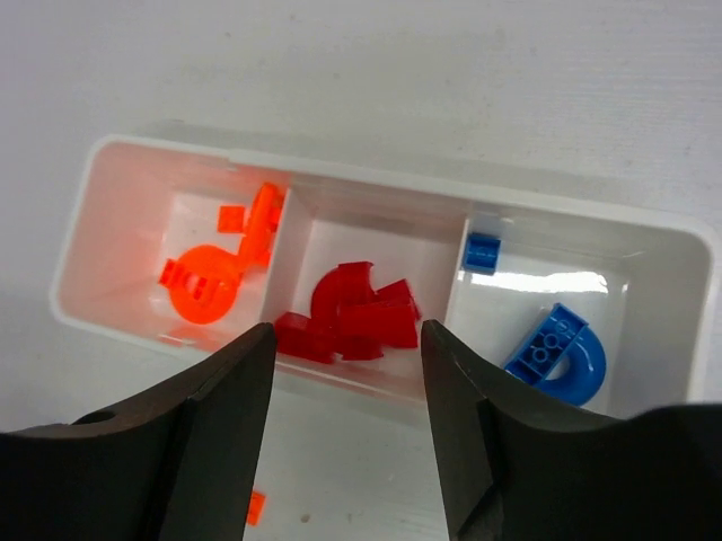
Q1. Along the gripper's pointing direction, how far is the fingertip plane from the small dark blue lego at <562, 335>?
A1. about 0.025 m

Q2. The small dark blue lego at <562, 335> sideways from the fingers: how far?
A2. right 0.094 m

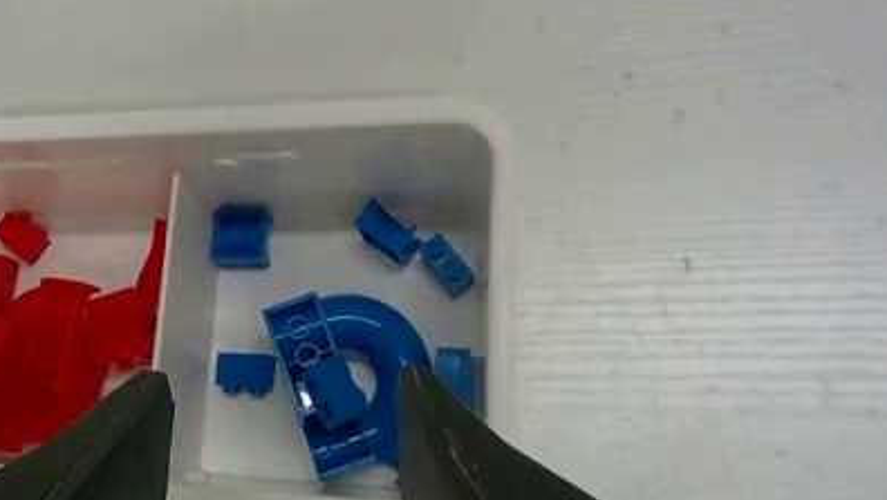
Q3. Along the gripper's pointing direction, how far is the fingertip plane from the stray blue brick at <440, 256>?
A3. about 0.080 m

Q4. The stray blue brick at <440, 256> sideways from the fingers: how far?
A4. right 0.041 m

